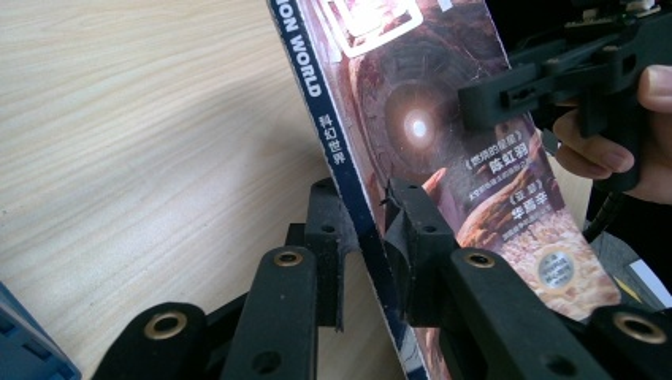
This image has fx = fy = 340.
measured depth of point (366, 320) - 19.6 cm.
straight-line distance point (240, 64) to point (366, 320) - 24.7 cm.
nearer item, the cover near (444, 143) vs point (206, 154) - The cover near (444, 143).
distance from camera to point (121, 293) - 16.9 cm.
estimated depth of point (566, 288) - 18.8 cm.
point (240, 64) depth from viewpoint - 31.4 cm.
